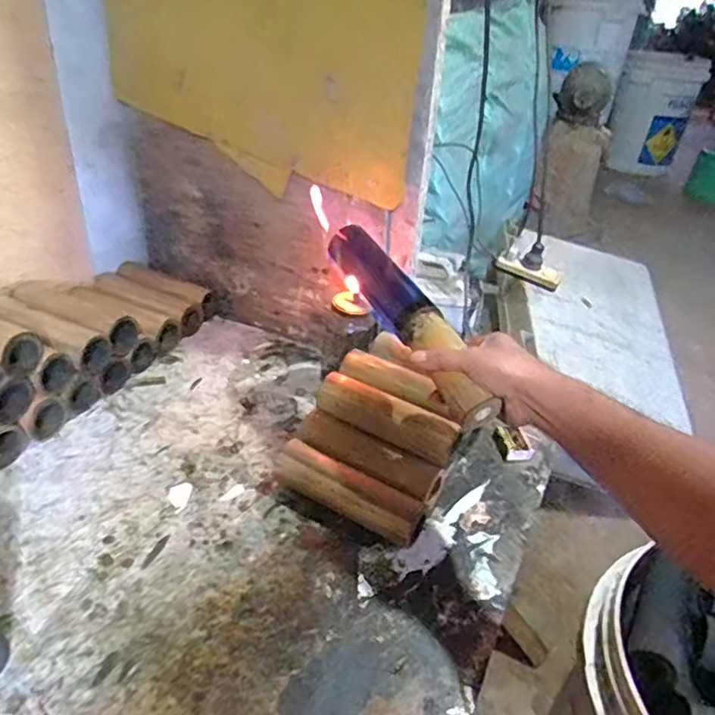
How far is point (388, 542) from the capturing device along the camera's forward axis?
2.115 feet

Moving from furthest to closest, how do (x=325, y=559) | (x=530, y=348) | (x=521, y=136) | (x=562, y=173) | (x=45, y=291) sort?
(x=562, y=173) → (x=521, y=136) → (x=530, y=348) → (x=45, y=291) → (x=325, y=559)

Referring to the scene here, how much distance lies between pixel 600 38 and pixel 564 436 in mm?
2289

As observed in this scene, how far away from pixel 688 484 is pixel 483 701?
794 mm

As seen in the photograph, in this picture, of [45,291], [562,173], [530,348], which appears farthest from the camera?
[562,173]

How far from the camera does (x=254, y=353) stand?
0.92 metres

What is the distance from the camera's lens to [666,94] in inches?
97.98

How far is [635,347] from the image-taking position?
1256 millimetres

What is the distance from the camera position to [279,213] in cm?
85.3

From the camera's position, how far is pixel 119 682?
51.2cm

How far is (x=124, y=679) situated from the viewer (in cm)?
51.4

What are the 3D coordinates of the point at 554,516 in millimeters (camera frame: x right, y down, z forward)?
(387, 314, 1189)

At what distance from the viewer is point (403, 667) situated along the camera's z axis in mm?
536

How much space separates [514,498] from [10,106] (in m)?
0.79

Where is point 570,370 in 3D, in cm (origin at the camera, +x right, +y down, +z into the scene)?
(40.9, 2.5, 115.7)

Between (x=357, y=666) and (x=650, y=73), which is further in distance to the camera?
(x=650, y=73)

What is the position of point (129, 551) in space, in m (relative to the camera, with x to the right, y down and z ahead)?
(-0.233, 0.198, 0.618)

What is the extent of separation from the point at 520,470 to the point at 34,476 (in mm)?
575

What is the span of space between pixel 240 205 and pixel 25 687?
0.63 metres

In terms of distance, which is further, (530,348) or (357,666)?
(530,348)

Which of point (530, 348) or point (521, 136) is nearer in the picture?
point (530, 348)

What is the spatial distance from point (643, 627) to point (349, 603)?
0.30 m

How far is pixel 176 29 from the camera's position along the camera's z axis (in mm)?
788
